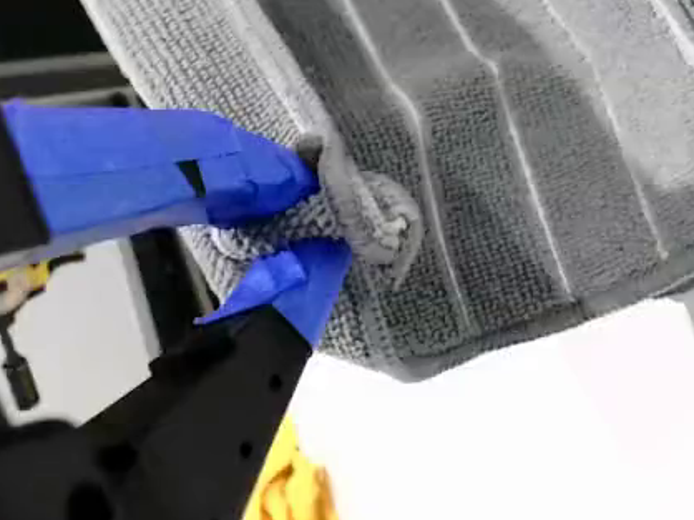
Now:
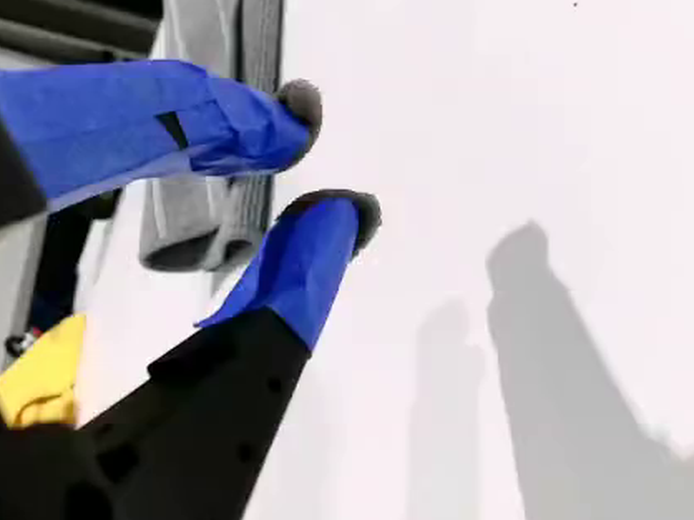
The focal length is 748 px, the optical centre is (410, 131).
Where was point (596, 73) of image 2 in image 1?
out of view
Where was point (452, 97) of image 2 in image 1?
out of view
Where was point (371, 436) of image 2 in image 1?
out of view
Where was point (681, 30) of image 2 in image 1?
out of view
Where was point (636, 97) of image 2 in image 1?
out of view
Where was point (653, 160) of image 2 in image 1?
out of view
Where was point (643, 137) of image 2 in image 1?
out of view
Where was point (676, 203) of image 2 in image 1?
out of view
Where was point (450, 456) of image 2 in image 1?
out of view
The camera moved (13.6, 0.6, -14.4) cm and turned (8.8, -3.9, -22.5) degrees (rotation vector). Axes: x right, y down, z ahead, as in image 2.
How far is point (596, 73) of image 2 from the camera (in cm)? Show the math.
In image 1: out of view, so can't triangulate
Estimated depth ≈ 13.7 cm
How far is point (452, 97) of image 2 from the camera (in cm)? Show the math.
In image 1: out of view, so can't triangulate
Estimated depth ≈ 18.1 cm
